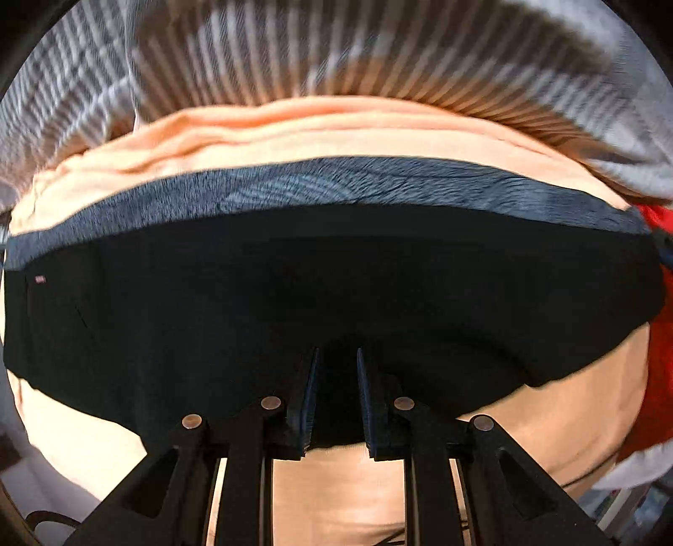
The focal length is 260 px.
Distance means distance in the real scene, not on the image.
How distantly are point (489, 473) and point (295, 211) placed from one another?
14.9 centimetres

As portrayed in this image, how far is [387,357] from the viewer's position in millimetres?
127

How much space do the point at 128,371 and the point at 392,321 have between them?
0.172 meters

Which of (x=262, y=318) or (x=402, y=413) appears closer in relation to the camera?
(x=402, y=413)

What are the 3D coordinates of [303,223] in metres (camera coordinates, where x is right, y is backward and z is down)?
(-0.019, -0.142, -0.035)

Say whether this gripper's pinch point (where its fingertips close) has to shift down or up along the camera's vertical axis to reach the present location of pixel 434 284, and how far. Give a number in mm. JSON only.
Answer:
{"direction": "up", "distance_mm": 36}

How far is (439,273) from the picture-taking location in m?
0.138

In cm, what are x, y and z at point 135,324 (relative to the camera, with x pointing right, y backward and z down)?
(-13.4, -13.3, 2.5)

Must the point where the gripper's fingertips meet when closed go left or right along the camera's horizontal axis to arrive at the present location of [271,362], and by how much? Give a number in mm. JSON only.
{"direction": "left", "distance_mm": 34}

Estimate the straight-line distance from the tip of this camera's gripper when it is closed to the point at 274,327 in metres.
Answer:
0.035

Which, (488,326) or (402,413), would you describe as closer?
(402,413)

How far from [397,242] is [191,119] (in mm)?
196

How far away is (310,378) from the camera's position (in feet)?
0.299

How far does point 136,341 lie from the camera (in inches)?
5.13

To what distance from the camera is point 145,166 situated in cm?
16.1

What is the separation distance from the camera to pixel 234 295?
0.449 feet

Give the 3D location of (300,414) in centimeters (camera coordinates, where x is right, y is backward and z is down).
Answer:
(-1.2, -7.3, 4.0)

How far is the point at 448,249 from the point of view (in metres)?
0.141

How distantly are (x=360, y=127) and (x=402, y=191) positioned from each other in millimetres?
50

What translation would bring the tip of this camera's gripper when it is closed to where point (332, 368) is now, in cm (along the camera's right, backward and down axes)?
(-0.2, 0.6, 0.6)

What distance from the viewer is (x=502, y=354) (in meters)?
0.126

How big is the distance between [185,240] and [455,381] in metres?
0.182

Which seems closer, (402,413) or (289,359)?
(402,413)

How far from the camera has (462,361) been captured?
0.415 feet

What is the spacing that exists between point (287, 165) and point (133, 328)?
148 mm
